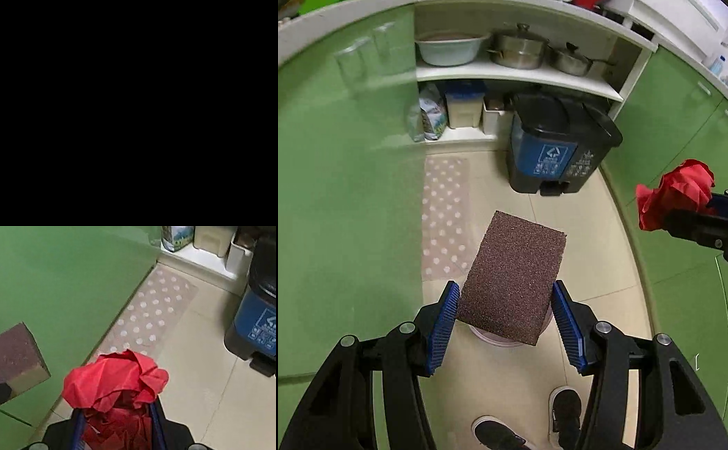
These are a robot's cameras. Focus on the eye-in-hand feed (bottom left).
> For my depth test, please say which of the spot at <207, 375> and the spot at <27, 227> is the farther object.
spot at <207, 375>
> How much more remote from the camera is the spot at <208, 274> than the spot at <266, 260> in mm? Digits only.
400
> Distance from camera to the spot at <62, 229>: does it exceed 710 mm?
No
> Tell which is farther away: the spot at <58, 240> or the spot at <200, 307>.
spot at <200, 307>
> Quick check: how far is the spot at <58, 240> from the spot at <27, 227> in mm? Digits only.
91
